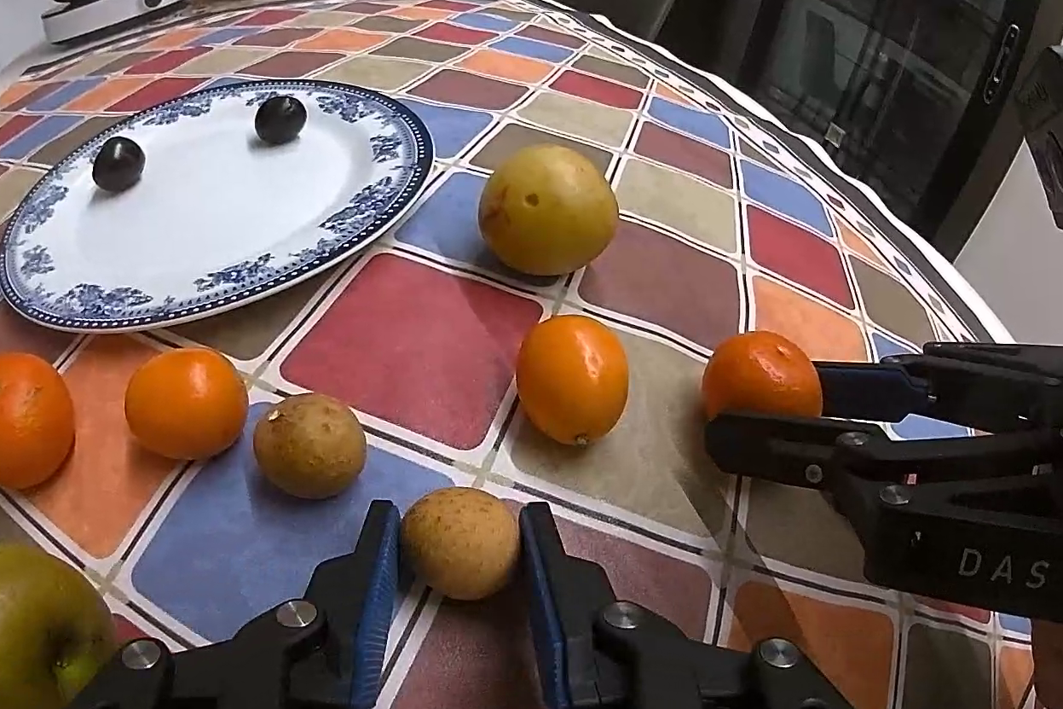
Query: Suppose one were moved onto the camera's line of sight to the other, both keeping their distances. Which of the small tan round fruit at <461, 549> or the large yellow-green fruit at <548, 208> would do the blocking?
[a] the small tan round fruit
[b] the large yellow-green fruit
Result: a
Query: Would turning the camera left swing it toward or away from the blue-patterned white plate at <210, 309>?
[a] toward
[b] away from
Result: a
